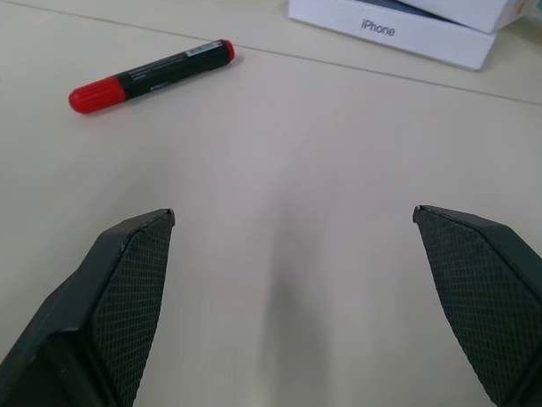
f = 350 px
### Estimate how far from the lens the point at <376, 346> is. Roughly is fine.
14cm.

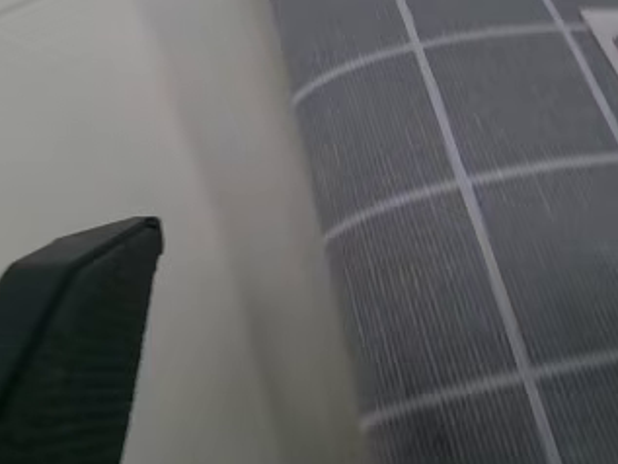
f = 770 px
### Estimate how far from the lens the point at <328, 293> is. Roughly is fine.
16cm.

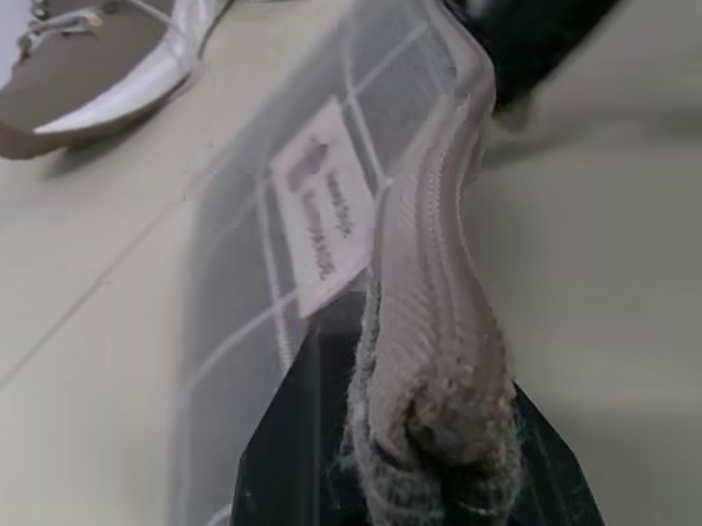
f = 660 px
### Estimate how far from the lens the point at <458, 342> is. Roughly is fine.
6cm.

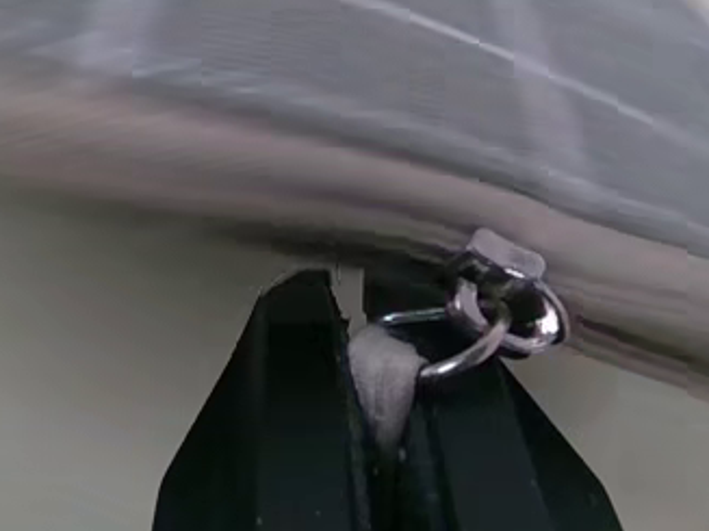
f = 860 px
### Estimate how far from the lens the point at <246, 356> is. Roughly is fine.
7cm.

